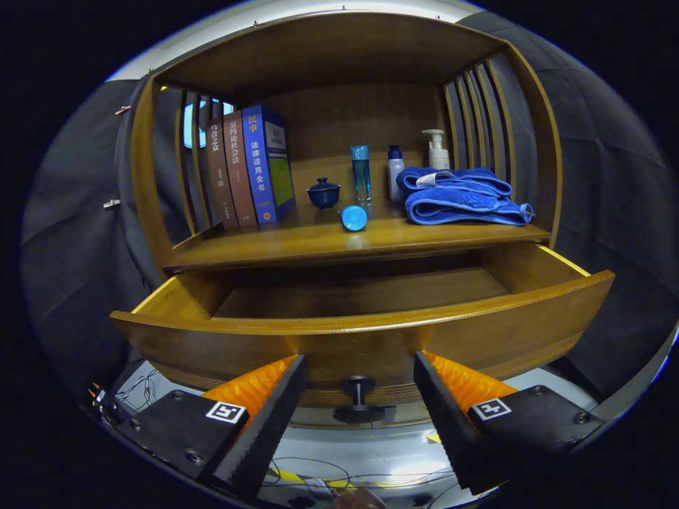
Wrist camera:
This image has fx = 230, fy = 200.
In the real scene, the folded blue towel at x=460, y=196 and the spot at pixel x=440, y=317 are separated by 20.4 centimeters, point to point.
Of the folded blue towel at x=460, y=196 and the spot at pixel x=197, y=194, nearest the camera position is the folded blue towel at x=460, y=196.
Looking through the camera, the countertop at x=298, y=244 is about 26.9 centimeters away.
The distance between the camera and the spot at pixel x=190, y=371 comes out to 14.9 centimeters.
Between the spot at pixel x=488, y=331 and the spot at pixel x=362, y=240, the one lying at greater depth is the spot at pixel x=362, y=240.
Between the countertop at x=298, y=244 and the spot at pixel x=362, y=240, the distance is 7.5 centimeters.
